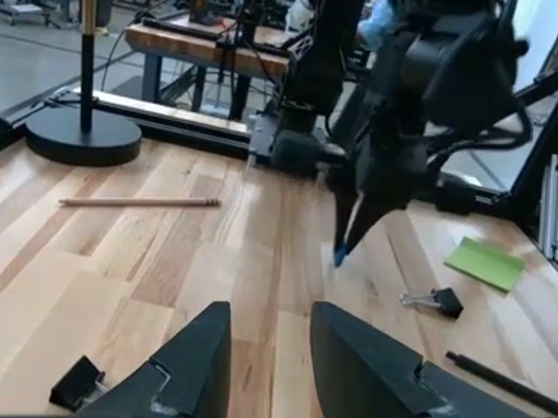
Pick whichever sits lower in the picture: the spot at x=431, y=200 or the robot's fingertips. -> The robot's fingertips.
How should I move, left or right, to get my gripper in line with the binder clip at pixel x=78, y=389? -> Left.
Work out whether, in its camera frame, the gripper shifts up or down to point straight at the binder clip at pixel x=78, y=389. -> Down.
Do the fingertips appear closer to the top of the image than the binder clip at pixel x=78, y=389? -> Yes.
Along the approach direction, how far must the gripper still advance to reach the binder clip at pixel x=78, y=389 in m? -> Approximately 0.153 m.
